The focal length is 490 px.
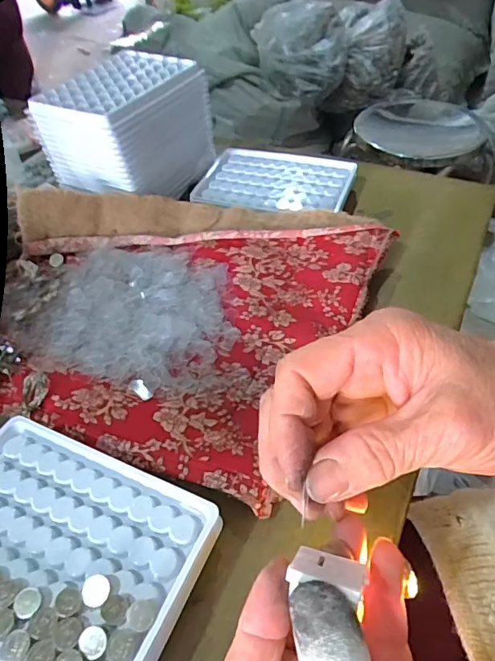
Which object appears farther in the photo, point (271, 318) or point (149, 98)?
point (149, 98)

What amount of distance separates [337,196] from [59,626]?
0.363 m

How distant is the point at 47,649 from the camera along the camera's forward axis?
0.621 ft

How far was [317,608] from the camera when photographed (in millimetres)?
160

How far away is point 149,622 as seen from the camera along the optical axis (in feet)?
0.644

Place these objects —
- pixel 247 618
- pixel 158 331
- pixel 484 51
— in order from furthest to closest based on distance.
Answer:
pixel 484 51, pixel 158 331, pixel 247 618

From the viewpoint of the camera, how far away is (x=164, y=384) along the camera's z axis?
0.992 ft

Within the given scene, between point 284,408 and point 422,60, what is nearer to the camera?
point 284,408

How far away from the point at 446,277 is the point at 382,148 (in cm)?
78.9

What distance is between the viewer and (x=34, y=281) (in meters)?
0.360

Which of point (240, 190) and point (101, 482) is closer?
point (101, 482)

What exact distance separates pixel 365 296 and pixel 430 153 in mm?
821

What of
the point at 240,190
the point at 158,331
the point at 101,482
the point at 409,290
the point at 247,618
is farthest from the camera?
the point at 240,190

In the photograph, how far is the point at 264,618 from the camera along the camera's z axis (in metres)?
0.174

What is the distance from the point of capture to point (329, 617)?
0.520 ft

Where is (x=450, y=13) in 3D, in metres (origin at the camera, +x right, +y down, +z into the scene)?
(0.936, -1.462, 2.243)

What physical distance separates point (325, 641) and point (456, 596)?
16.3 cm

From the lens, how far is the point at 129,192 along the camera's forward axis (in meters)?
0.406

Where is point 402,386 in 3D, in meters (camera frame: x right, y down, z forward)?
(0.058, 0.021, 0.183)

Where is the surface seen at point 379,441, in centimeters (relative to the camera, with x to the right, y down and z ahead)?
(4.8, 4.0, 17.5)

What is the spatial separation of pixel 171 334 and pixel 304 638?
0.673 ft

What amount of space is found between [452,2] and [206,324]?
108.32 inches

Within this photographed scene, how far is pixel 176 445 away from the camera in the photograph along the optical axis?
27.5 cm
